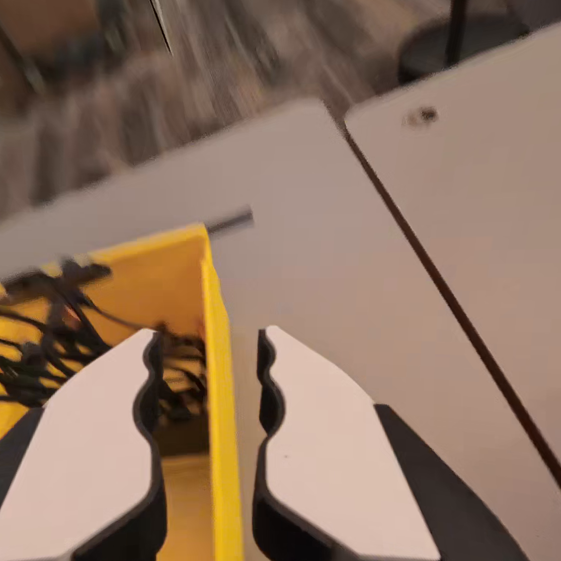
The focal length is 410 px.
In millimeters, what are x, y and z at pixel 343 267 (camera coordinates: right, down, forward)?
(54, -6, 393)

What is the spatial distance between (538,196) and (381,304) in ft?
0.63

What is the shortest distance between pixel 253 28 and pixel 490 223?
2.44 metres

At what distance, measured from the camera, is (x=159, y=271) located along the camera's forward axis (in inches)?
12.86

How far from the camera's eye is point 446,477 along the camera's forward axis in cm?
7.7

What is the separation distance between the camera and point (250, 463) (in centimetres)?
28.6

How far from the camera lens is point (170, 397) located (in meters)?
0.26

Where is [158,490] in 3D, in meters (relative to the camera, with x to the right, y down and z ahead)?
(-0.022, 0.038, 0.066)

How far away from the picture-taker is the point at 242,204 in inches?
18.79

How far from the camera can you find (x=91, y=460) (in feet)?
0.23

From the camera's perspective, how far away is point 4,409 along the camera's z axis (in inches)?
11.49

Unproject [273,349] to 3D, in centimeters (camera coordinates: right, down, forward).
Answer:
(-0.3, 2.1, 11.4)

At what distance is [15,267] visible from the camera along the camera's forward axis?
492 millimetres

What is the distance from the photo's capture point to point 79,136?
2262mm
